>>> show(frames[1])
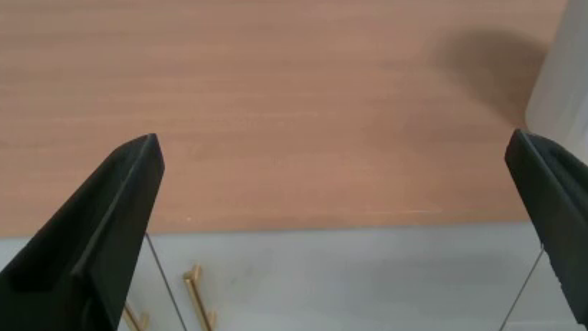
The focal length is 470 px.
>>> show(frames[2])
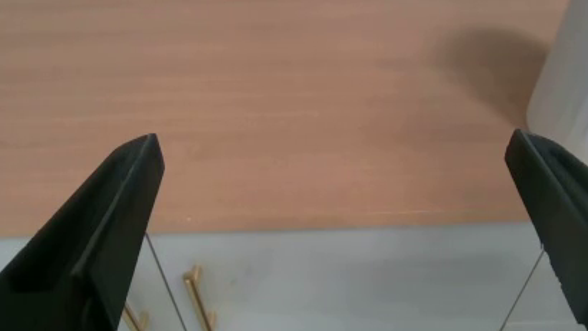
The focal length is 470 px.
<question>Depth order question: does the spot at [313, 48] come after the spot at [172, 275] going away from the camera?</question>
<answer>Yep.</answer>
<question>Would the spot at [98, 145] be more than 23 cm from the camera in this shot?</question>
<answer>Yep.</answer>
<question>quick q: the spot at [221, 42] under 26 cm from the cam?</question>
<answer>Nope.</answer>
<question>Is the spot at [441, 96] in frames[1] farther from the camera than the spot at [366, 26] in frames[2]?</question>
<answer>Nope.</answer>
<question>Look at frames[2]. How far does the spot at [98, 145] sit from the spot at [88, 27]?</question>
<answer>26.7 cm.</answer>
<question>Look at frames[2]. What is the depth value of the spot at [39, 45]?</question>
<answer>63.0 cm.</answer>
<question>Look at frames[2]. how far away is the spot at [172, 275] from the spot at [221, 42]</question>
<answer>30.9 cm.</answer>
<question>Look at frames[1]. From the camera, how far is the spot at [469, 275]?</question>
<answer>47.0 cm.</answer>
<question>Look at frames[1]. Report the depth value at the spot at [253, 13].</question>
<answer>67.3 cm.</answer>
